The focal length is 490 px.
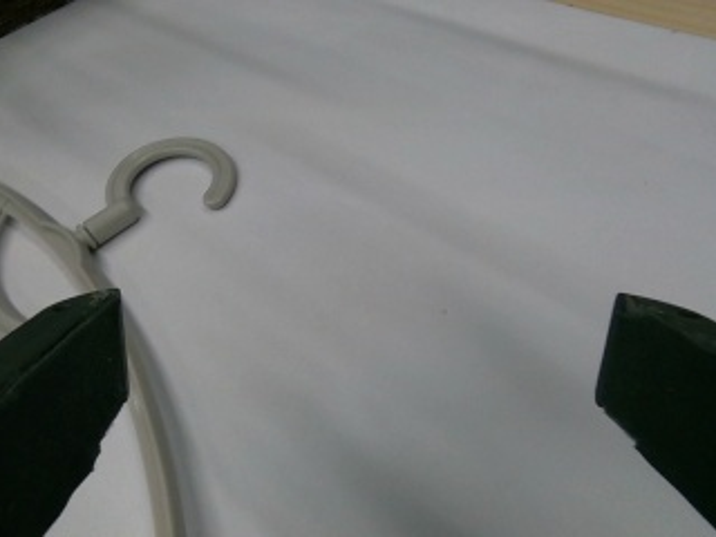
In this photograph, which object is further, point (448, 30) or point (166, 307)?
point (448, 30)

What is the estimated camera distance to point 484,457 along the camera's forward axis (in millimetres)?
165

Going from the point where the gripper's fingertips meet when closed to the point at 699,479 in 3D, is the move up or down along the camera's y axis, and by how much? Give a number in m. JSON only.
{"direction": "down", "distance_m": 0.024}

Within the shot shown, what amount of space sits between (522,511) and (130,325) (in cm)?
16.1

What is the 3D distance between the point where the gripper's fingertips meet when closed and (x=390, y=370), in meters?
0.079

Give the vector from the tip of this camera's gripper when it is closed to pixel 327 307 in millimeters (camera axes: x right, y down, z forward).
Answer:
(-11, 10, 88)

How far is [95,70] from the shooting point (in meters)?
0.312

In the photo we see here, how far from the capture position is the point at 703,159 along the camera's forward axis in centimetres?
24.2

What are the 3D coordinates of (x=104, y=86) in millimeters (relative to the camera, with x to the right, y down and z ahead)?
(-165, -119, 301)

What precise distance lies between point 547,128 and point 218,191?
171 millimetres

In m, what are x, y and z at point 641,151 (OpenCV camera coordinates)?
(0.136, -0.057, 0.247)

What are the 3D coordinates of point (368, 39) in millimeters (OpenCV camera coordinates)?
(6, -149, 318)

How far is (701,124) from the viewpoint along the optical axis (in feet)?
0.840

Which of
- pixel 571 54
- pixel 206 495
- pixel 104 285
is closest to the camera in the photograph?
pixel 206 495

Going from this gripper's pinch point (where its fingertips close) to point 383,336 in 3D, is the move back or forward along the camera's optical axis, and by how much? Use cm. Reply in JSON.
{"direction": "forward", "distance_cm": 7.9}

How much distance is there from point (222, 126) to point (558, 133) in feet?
0.589

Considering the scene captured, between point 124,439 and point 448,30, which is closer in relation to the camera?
point 124,439

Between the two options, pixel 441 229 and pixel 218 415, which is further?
pixel 441 229

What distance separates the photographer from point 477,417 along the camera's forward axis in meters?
0.173

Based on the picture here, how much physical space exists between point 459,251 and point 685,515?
0.377 ft

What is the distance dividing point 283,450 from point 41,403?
0.384ft

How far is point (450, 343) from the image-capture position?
19.0cm

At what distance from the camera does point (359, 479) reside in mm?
162

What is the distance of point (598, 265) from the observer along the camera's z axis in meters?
0.209

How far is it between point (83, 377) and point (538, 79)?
28.4 cm

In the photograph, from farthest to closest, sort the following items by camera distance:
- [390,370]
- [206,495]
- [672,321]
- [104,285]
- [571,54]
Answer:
[571,54], [104,285], [390,370], [206,495], [672,321]

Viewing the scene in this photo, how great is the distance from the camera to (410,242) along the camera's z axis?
0.717ft
